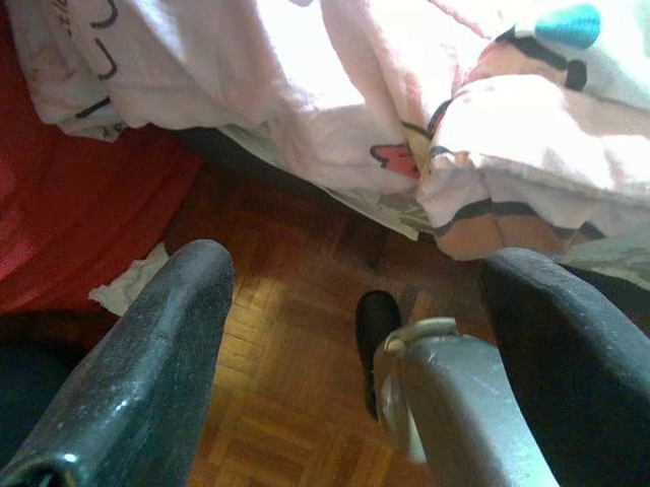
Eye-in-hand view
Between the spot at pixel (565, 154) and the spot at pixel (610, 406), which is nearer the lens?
The spot at pixel (610, 406)
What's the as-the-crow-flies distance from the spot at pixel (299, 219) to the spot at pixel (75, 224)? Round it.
32 centimetres
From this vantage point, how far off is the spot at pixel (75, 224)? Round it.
48 centimetres
